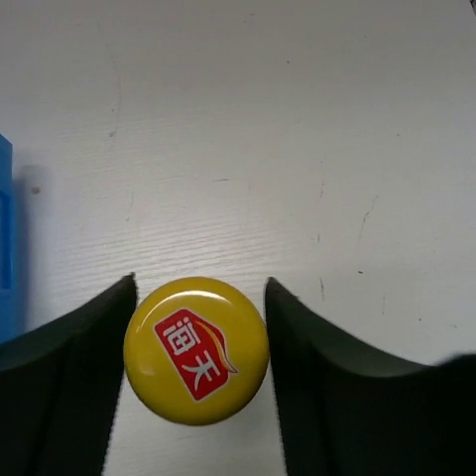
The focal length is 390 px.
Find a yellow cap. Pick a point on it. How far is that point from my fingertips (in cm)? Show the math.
Where the fingertips would meet: at (199, 287), depth ~ 14.9 cm
Yellow cap: at (196, 339), depth ~ 8.4 cm
Forward = object depth - fingertip depth = 8.4 - 14.9 = -6.5 cm
Right of the fingertips ~ 0.2 cm
Down from the fingertips ~ 0.4 cm
Total distance = sqrt(forward**2 + right**2 + down**2) = sqrt((-6.5)**2 + 0.2**2 + 0.4**2) = 6.5 cm
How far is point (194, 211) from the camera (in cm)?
29.2
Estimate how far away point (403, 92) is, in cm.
31.5
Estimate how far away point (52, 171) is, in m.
0.302
